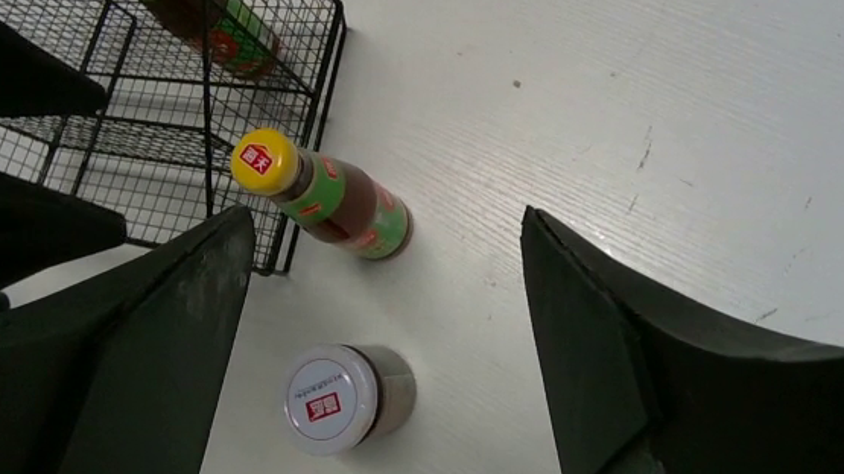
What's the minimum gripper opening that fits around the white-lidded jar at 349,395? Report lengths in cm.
5.5cm
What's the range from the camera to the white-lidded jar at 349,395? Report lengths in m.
0.340m
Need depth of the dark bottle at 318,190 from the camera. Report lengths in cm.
32.6cm
